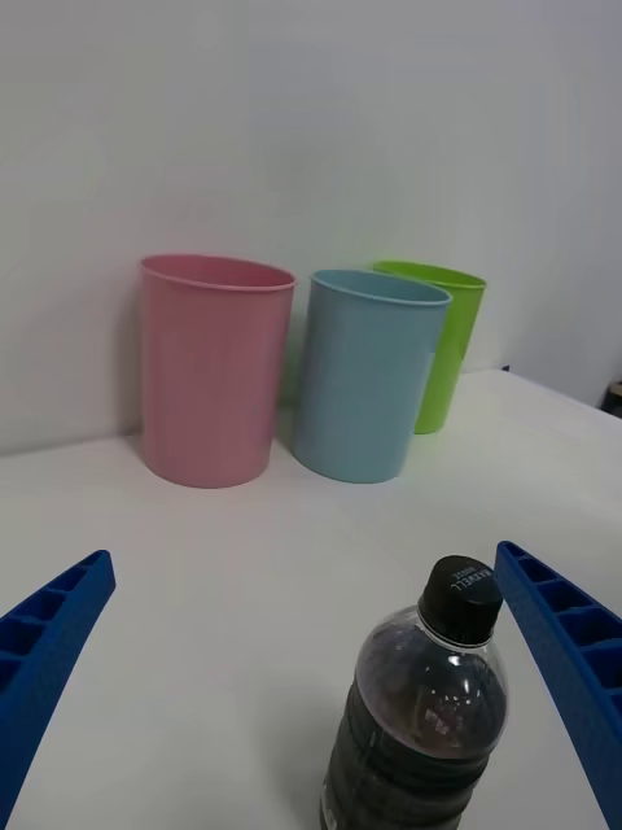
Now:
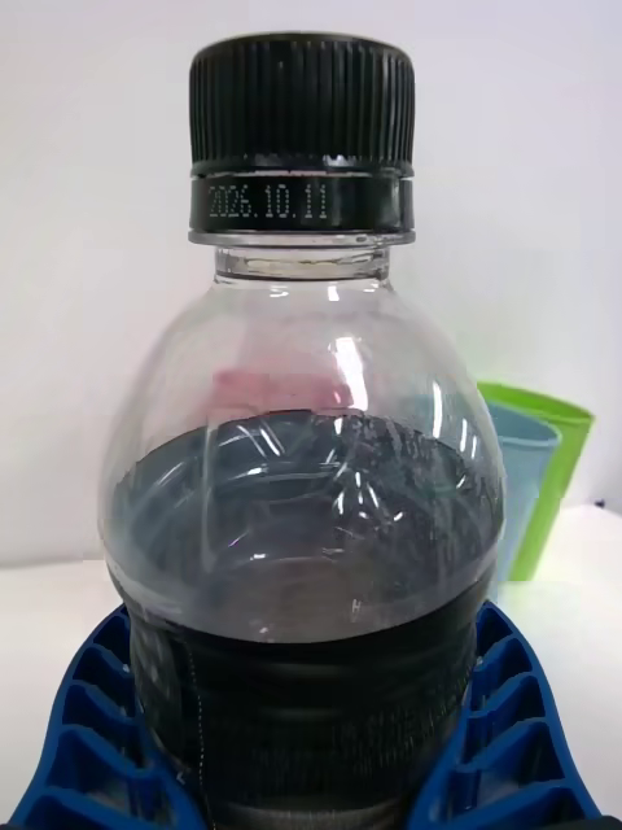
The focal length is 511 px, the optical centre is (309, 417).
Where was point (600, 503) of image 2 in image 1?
[506, 368]
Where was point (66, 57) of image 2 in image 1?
out of view
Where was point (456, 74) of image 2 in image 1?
out of view
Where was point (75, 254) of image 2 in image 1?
out of view
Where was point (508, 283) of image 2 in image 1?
[411, 162]
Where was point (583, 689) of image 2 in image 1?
[475, 501]
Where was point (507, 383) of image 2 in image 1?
[415, 260]
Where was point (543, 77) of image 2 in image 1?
out of view
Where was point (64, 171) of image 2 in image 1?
out of view
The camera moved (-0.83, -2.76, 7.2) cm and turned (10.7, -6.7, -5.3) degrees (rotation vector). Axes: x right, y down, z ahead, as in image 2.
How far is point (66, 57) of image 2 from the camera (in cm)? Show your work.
Same point in image 1: out of view, so can't triangulate
Estimated depth ~ 38.6 cm
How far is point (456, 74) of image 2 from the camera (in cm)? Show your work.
Same point in image 1: out of view, so can't triangulate
Estimated depth ~ 53.4 cm
